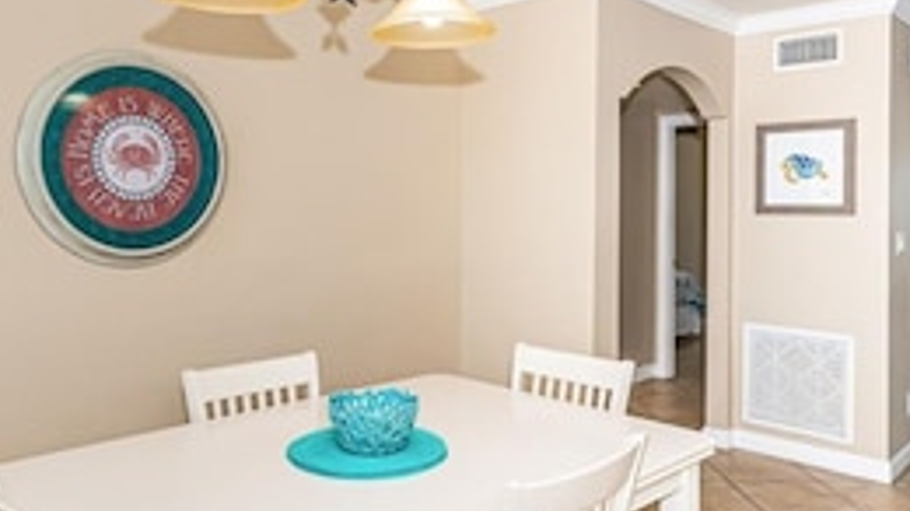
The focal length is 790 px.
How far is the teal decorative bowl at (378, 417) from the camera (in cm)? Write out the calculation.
Opposite edges: (327, 421), (416, 421)
Actual size ≈ 21.2 cm
Apparent size = 416 − 327 = 89 px
Distance from the camera = focal length × actual size ÷ apparent size = 790 × 21.2 ÷ 89 = 188.2 cm
